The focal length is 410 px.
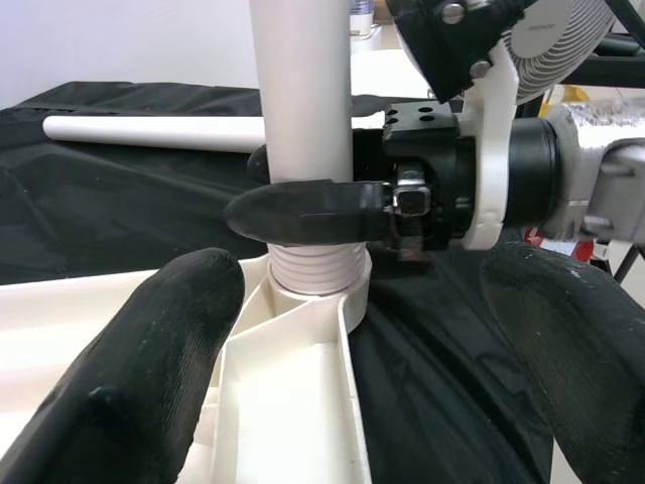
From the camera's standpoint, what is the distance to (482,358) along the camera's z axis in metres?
0.200

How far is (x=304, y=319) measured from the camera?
19.5 centimetres

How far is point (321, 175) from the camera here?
0.162 meters

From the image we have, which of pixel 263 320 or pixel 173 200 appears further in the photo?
pixel 173 200

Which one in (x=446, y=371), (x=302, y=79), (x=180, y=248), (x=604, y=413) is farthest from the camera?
(x=180, y=248)

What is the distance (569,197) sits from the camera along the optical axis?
151 millimetres

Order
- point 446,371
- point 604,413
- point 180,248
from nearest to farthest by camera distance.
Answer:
1. point 604,413
2. point 446,371
3. point 180,248

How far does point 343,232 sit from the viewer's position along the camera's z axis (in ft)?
0.510

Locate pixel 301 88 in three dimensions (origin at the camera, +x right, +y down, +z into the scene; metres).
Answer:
(-0.009, -0.054, 0.146)

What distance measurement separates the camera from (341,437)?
0.542 feet

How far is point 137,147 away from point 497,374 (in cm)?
35.4

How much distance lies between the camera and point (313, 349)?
0.655 feet

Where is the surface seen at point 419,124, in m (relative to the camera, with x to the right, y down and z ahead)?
(0.036, -0.044, 0.157)

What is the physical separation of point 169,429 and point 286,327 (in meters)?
0.129

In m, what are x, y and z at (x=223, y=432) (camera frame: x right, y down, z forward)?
(-0.042, 0.078, 0.165)

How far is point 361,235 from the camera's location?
0.516 feet

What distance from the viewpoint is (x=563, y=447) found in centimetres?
7.2

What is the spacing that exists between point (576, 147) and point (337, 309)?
0.119 meters

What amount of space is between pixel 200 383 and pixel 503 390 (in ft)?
0.518

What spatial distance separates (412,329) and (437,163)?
101 mm

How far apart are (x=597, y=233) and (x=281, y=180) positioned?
0.125m

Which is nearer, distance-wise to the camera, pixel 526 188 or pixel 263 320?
pixel 526 188
